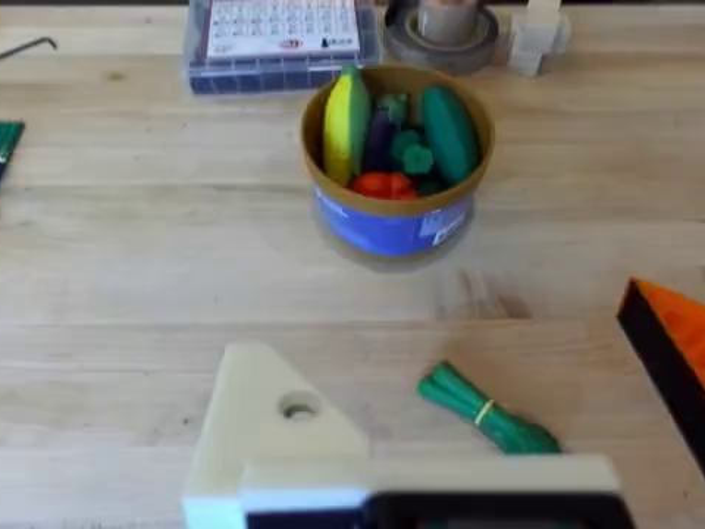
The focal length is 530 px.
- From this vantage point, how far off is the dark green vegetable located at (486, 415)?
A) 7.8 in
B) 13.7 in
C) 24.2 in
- B
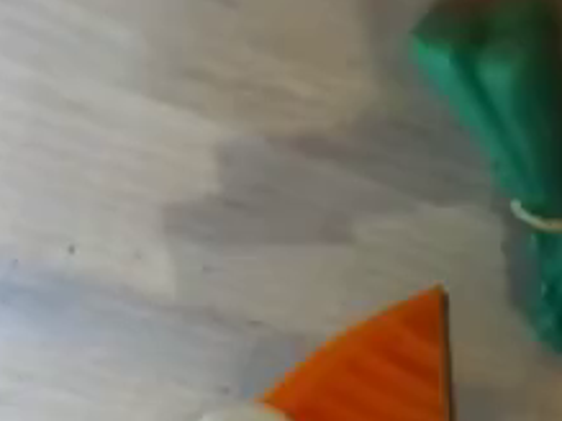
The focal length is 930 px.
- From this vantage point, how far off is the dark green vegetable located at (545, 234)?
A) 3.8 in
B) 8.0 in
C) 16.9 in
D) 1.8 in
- B
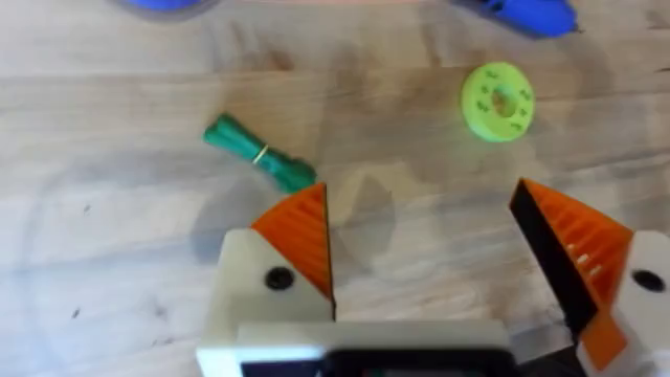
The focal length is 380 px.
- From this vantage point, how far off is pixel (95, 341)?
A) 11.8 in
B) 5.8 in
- A
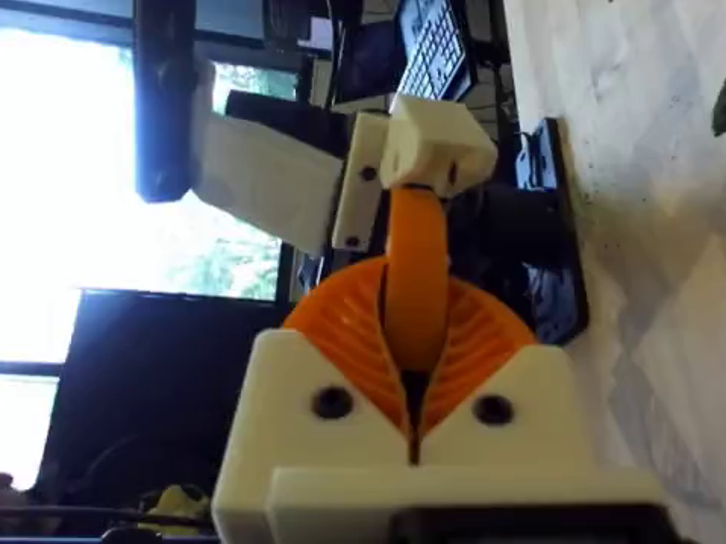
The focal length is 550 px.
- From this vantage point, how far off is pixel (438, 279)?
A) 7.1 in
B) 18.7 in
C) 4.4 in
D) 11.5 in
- A
